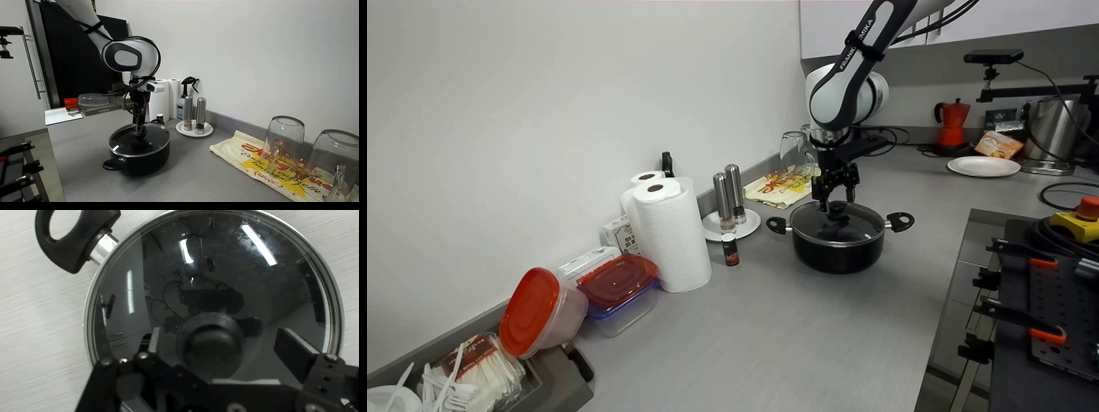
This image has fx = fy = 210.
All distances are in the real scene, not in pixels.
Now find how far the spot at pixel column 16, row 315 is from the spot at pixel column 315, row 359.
38.0 centimeters.
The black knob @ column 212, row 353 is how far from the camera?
15.2 centimeters.
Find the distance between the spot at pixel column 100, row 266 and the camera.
19.9 centimeters.
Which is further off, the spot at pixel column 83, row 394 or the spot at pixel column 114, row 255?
The spot at pixel column 114, row 255.
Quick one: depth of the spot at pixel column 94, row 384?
9.1 centimeters.
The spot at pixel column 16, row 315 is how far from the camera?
31.2 centimeters.
